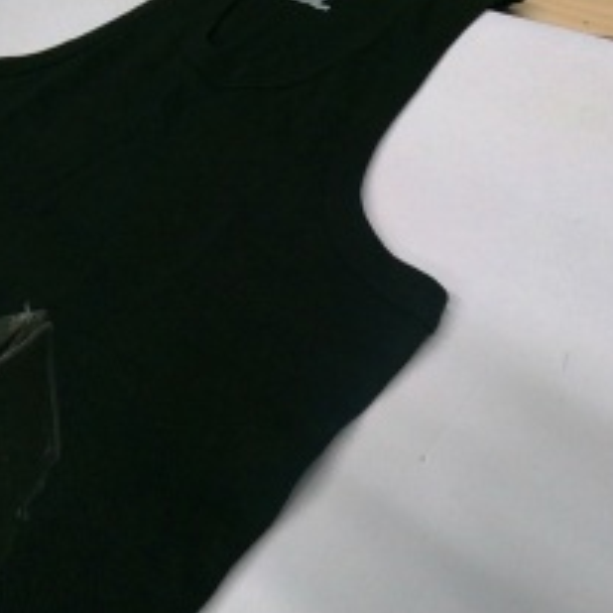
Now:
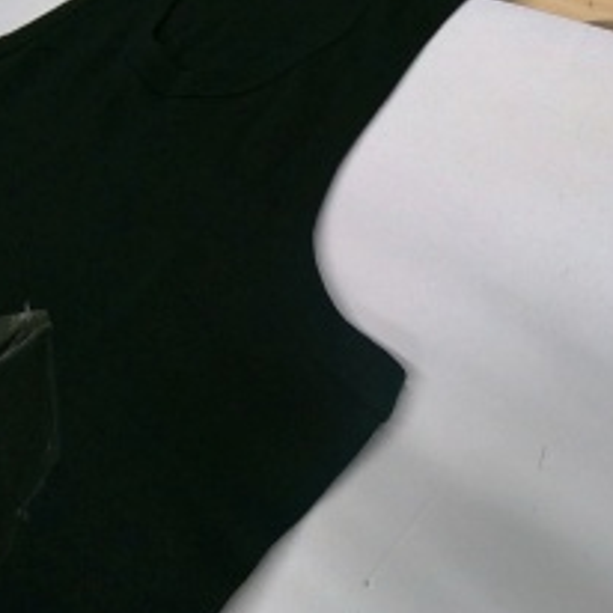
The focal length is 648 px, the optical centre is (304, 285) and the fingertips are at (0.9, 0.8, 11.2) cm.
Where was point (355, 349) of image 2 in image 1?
[403, 278]
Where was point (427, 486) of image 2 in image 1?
[473, 380]
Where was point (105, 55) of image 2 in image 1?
[164, 55]
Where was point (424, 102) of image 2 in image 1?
[449, 93]
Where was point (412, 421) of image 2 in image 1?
[454, 334]
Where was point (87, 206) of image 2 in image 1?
[156, 174]
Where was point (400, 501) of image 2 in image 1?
[448, 393]
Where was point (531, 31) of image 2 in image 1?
[537, 39]
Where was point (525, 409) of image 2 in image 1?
[549, 322]
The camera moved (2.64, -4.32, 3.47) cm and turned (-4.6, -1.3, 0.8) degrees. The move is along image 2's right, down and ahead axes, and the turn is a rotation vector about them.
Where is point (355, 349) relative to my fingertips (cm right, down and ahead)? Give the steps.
Same point in image 1: (403, 278)
Lens distortion: small
Corrected for the turn = (403, 278) rotated by (4.6, 1.3, -0.8) degrees = (418, 224)
Shift in y = 224 - 349 = -125 px
Pixels from centre = 224 - 285 = -61 px
Depth = (focal length * move down - pixels from centre * move ahead) / shift = (648 * (-4.32) - (-61) * 3.47) / (-125) = (-2799.36 - (-211.67)) / (-125) = -2587.69 / (-125) = 20.7 cm
Right of the camera = (x - centre x) * depth / focal length = (355 - 304) * 20.7 / 648 = 1.6 cm
Down from the camera = (y - centre y) * depth / focal length = (349 - 285) * 20.7 / 648 = 2.0 cm
Offset = (right, down, depth) - fingertips = (1.6, 2.0, 20.7) - (0.9, 0.8, 11.2) = (0.7, 1.2, 9.5) cm
Between the fingers? no
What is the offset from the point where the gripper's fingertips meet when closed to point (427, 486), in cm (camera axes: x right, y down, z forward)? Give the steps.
Same point in image 1: (473, 380)
Lens distortion: small
Corrected for the turn = (473, 380) rotated by (4.6, 1.3, -0.8) degrees = (488, 325)
Shift in y = 325 - 486 = -161 px
Pixels from centre = 325 - 285 = 40 px
Depth = (focal length * move down - pixels from centre * move ahead) / shift = (648 * (-4.32) - 40 * 3.47) / (-161) = (-2799.36 - 138.8) / (-161) = -2938.16 / (-161) = 18.2 cm
Right of the camera = (x - centre x) * depth / focal length = (427 - 304) * 18.2 / 648 = 3.5 cm
Down from the camera = (y - centre y) * depth / focal length = (486 - 285) * 18.2 / 648 = 5.6 cm
Offset = (right, down, depth) - fingertips = (3.5, 5.6, 18.2) - (0.9, 0.8, 11.2) = (2.6, 4.8, 7.0) cm
Between the fingers? no
